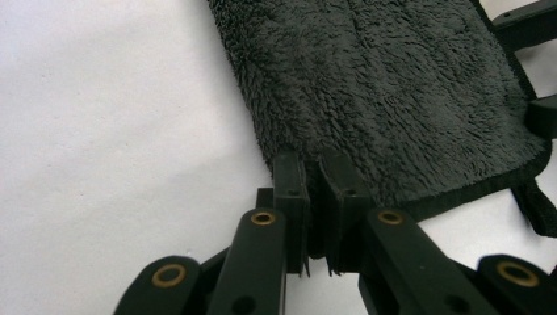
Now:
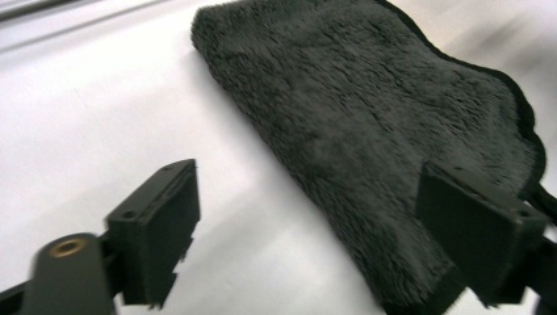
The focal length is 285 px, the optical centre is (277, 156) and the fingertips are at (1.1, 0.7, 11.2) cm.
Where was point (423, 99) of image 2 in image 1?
[421, 31]
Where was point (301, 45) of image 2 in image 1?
out of view
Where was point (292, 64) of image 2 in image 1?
out of view
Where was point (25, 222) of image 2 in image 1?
out of view
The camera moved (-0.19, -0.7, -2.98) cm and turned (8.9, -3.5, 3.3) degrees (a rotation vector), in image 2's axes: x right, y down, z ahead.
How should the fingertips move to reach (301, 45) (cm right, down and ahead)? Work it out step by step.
Match in image 1: out of view, so can't triangulate
Estimated depth: about 17.6 cm
Right of the camera = (x - centre x) * depth / focal length = (301 - 277) * 17.6 / 285 = 1.5 cm
Down from the camera = (y - centre y) * depth / focal length = (45 - 156) * 17.6 / 285 = -6.9 cm
Offset = (right, down, depth) - fingertips = (1.5, -6.9, 17.6) - (1.1, 0.7, 11.2) = (0.4, -7.6, 6.4) cm
Between the fingers? no
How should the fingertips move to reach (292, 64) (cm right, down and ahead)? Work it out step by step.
Match in image 1: out of view, so can't triangulate
Estimated depth: about 16.7 cm
Right of the camera = (x - centre x) * depth / focal length = (292 - 277) * 16.7 / 285 = 0.9 cm
Down from the camera = (y - centre y) * depth / focal length = (64 - 156) * 16.7 / 285 = -5.4 cm
Offset = (right, down, depth) - fingertips = (0.9, -5.4, 16.7) - (1.1, 0.7, 11.2) = (-0.2, -6.1, 5.5) cm
Between the fingers? no
